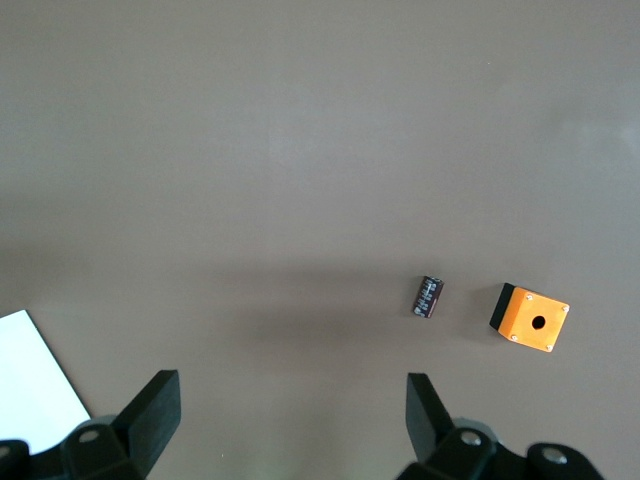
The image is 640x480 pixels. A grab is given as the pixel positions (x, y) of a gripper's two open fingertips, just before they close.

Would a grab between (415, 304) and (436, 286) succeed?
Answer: No

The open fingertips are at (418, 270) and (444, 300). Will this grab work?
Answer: Yes

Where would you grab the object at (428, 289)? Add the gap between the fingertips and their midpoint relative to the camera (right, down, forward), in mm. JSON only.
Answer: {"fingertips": [[416, 319], [436, 270]], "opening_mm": 86, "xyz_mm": [166, 86, 619]}

